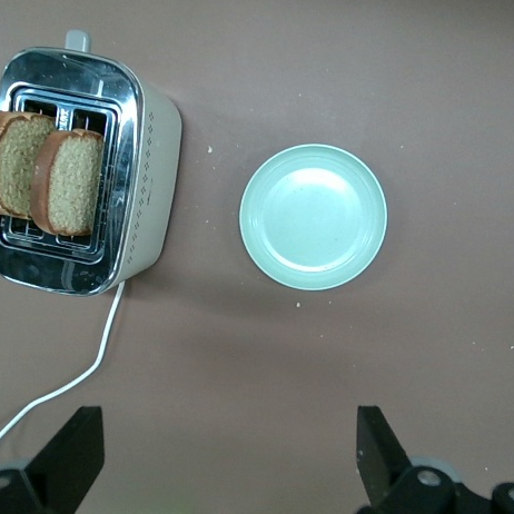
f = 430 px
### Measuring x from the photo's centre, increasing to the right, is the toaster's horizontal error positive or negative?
Negative

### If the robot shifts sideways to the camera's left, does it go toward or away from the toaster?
Toward

